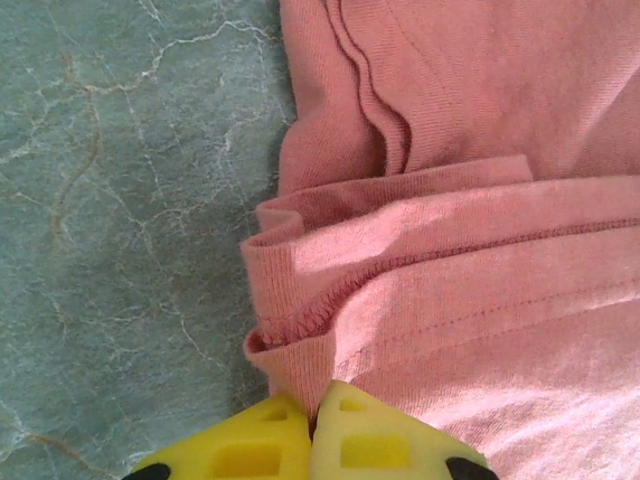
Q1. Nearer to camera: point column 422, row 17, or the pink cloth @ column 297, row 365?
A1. The pink cloth @ column 297, row 365 is nearer the lens.

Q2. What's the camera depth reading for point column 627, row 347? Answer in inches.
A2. Its depth is about 5.5 in.

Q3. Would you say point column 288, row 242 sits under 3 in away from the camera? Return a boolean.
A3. false

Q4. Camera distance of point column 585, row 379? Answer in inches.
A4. It's about 5.3 in away.

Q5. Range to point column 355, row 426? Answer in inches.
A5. It's about 2.8 in away.

